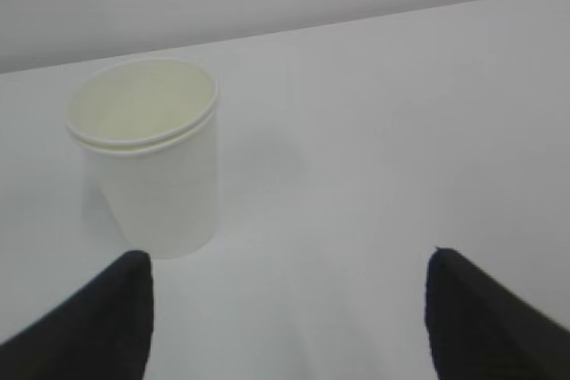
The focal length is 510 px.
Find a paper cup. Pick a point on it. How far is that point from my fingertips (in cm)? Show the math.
Where the fingertips would meet: at (289, 287), depth ≈ 12.0 cm
Paper cup: at (140, 117), depth ≈ 27.6 cm
Ahead = object depth − fingertip depth = 27.6 − 12.0 = 15.6 cm
Right of the fingertips ≈ -7.8 cm
Down from the fingertips ≈ -5.1 cm
Total distance = √(ahead² + right² + down²) = √(15.6² + (-7.8)² + (-5.1)²) = 18.2 cm
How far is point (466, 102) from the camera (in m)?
0.387
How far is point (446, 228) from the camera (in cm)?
28.6
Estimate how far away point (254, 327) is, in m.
0.241
